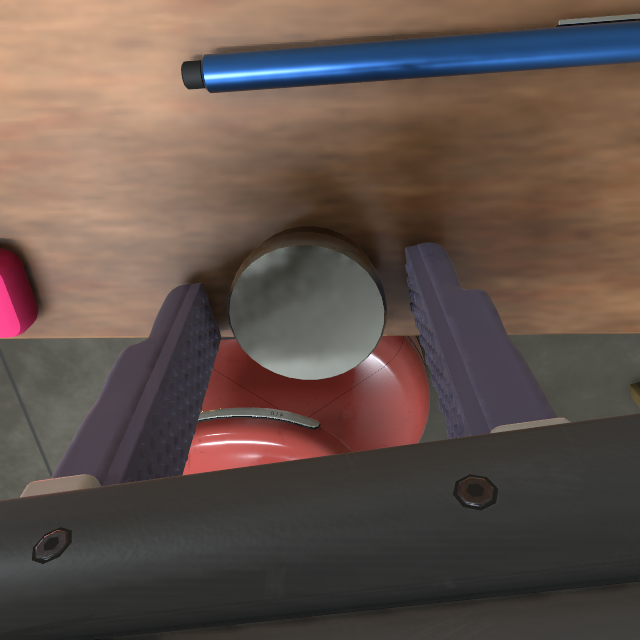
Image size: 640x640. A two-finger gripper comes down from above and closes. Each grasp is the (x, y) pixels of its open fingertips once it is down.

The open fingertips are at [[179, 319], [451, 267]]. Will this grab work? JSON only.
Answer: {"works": false, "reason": "blocked"}

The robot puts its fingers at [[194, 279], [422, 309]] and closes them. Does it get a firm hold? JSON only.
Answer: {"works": false, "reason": "blocked"}

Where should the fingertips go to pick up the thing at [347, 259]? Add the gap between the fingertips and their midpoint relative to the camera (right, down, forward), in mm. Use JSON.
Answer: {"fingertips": [[308, 150], [311, 403]], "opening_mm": 81, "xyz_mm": [-3, -7, 151]}

